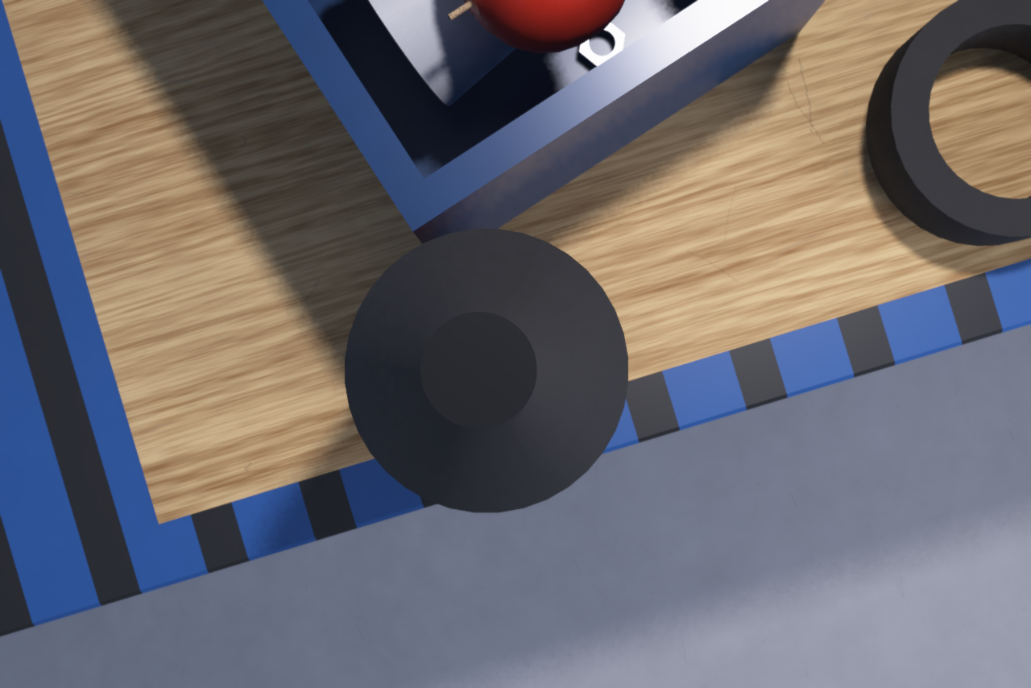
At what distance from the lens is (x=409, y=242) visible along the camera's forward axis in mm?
695

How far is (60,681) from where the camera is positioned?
1.53 meters

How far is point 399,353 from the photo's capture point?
0.42 m

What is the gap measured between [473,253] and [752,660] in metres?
1.17

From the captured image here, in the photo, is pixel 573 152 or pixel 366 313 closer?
pixel 366 313

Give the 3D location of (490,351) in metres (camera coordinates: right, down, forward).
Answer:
(-0.006, 0.002, 0.382)

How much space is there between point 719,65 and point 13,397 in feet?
1.17

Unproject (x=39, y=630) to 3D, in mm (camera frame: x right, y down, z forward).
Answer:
(-490, 295, 1536)

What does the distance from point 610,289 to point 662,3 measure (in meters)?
0.14

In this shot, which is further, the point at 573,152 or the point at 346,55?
the point at 346,55

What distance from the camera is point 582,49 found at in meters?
0.68

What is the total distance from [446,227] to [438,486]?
0.15 metres

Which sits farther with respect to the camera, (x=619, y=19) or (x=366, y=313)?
(x=619, y=19)

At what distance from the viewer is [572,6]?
0.54 m

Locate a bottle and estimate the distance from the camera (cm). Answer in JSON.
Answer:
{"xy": [486, 370], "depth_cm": 38.2}

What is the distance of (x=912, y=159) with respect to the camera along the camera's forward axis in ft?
2.12

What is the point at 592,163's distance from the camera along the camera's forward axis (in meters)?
0.68

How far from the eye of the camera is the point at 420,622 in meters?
1.53
